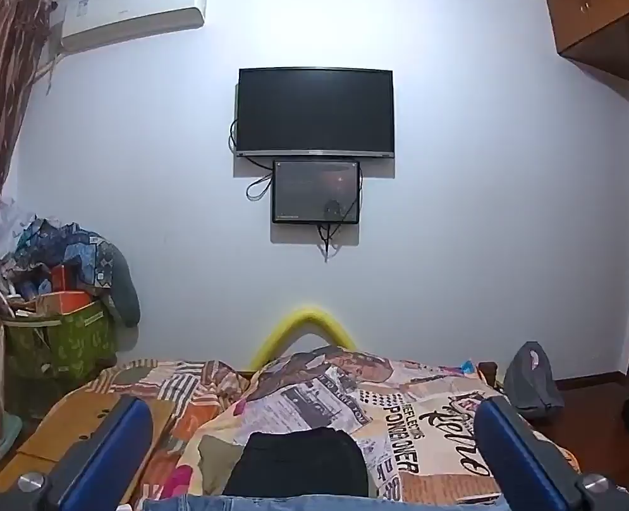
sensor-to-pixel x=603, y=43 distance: 1.45m
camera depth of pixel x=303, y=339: 1.88m
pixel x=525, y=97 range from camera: 1.79m
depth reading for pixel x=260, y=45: 1.75m
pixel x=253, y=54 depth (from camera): 1.76m
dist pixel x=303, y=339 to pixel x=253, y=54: 1.45m
